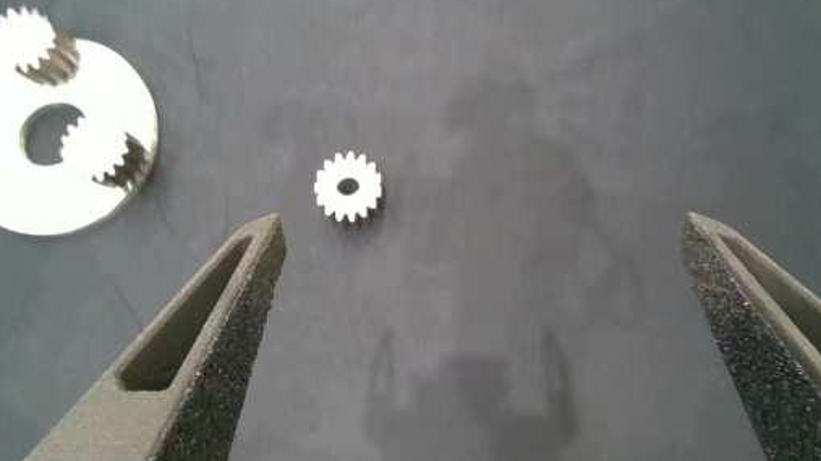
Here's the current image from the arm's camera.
**Question:** Does the smaller gear have a width smaller than 2.2 cm?
(A) No
(B) Yes
**Answer:** (A)

**Question:** Looking at this image, is the plate near (5, 190) placed to the right or the left of the smaller gear?
(A) right
(B) left
**Answer:** (B)

